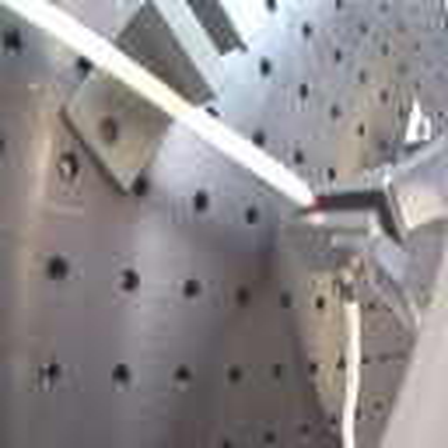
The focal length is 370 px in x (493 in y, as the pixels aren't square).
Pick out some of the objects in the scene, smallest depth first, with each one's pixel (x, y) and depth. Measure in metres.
1. metal bracket: [169, 40], 0.099 m
2. metal bracket: [229, 22], 0.108 m
3. metal bracket: [418, 131], 0.235 m

